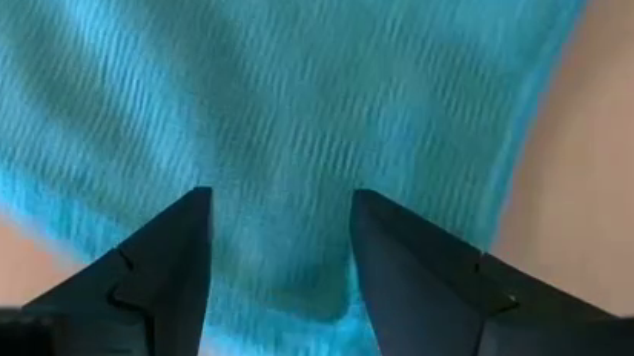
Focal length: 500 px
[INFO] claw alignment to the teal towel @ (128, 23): 4.0 centimeters left, then 3.7 centimeters up
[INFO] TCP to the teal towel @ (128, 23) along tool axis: 2.9 centimeters
